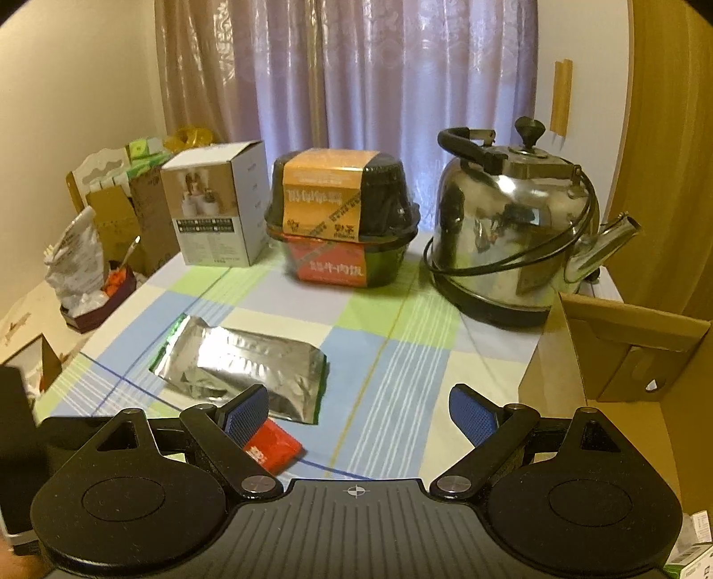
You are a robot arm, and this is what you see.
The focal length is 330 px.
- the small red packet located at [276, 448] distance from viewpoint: 26.5 cm
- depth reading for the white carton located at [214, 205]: 44.6 cm
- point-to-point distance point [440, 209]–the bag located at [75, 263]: 114.0 cm
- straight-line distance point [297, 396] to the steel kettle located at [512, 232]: 28.2 cm
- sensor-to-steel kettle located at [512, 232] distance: 33.1 cm
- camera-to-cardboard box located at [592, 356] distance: 25.8 cm
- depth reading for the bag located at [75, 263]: 82.3 cm
